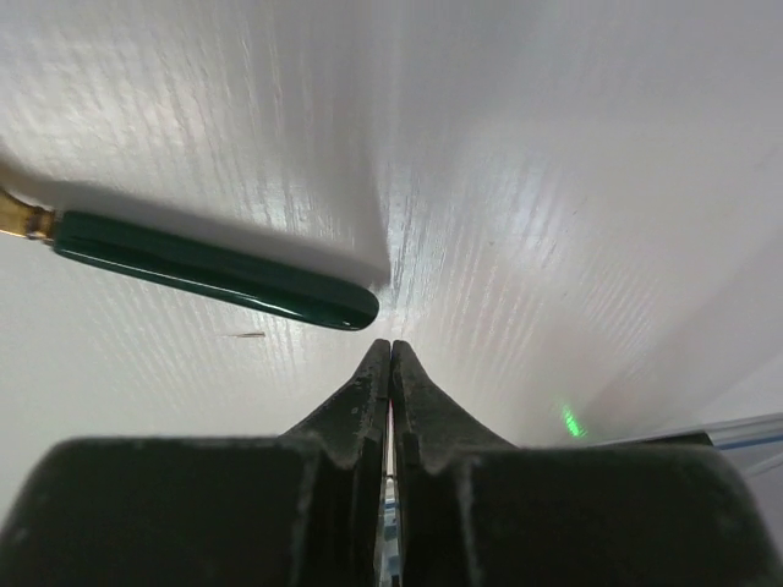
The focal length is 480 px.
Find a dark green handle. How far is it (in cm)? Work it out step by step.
Position in the image: (120, 247)
Edges: (55, 230), (376, 314)
Size in the image = √((376 - 55)² + (314 - 230)²) = 332 px
Real size ≈ 8.1 cm
Distance from the camera = focal length · real size / size in the image = 480 · 8.1 / 332 = 11.7 cm
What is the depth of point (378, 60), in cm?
8.8
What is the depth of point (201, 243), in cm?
11.7
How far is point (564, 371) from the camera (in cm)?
21.7
